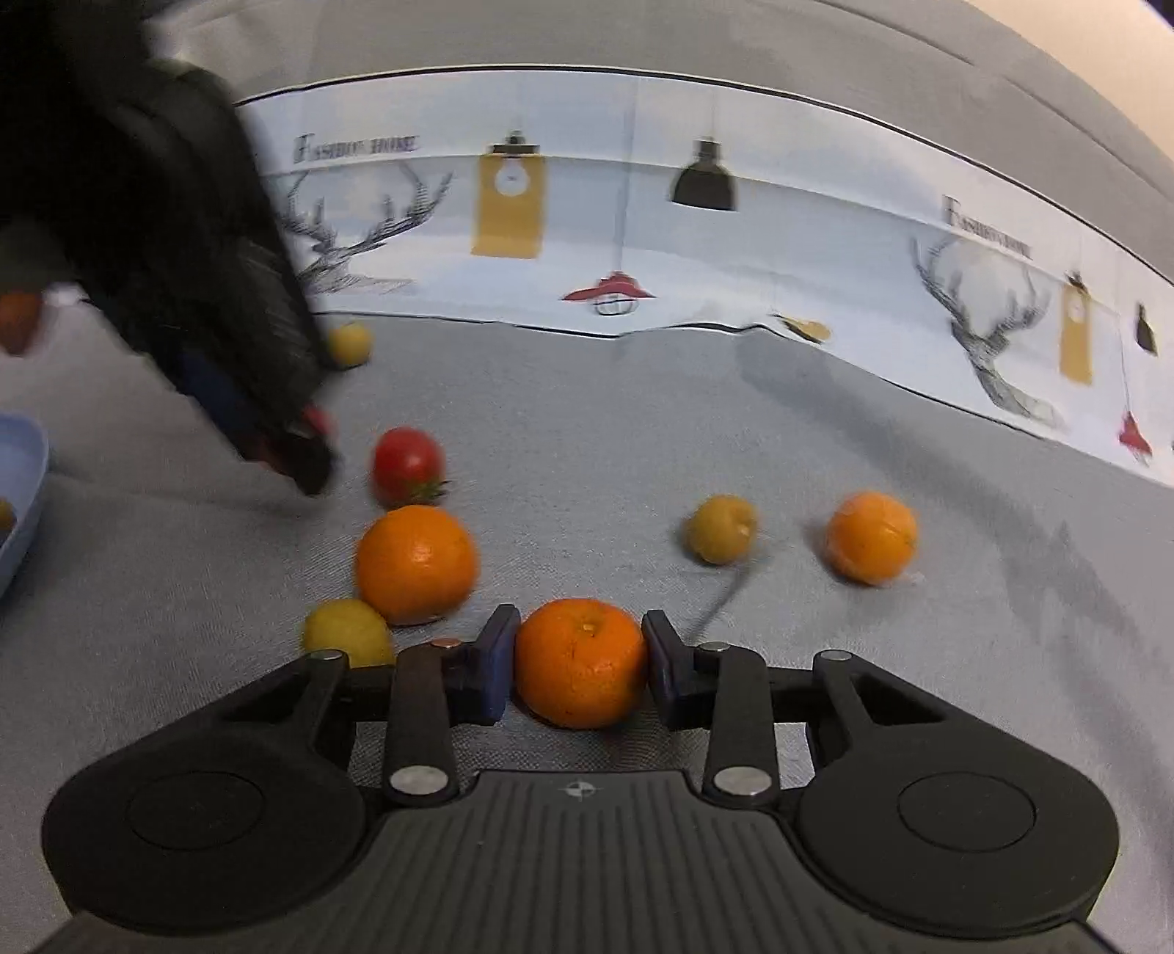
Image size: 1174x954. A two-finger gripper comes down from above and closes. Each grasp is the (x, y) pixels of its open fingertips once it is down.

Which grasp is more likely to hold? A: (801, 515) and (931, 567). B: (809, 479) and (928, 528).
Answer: A

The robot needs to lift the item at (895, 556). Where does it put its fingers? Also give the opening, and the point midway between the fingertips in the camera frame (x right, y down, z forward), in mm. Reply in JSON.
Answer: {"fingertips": [[807, 508], [929, 580]], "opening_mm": 59, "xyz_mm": [112, 20, 195]}

